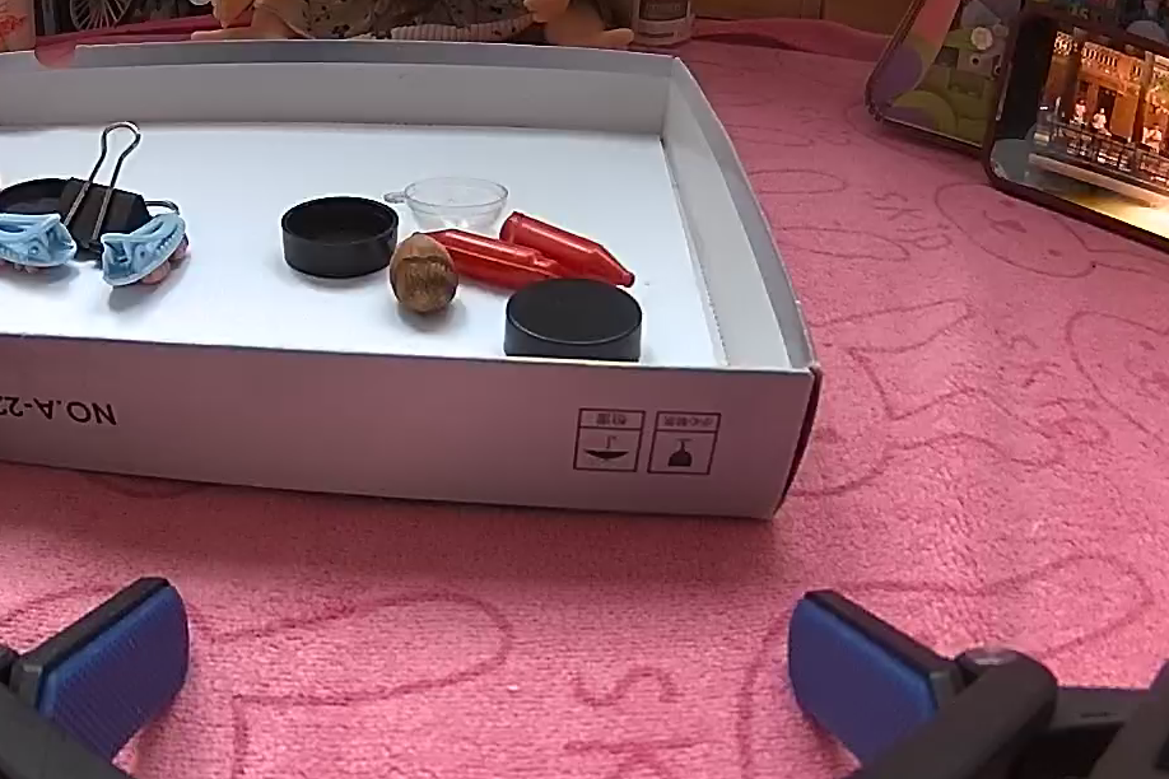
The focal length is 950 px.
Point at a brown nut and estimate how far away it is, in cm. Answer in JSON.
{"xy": [425, 281], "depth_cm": 23.8}
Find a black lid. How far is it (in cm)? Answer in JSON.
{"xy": [559, 316], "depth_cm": 22.6}
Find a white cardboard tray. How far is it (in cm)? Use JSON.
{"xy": [248, 373], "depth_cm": 16.9}
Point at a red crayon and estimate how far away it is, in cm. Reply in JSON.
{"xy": [581, 259], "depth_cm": 25.5}
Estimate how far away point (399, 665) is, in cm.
15.3
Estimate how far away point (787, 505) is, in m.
0.189
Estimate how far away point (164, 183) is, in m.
0.315
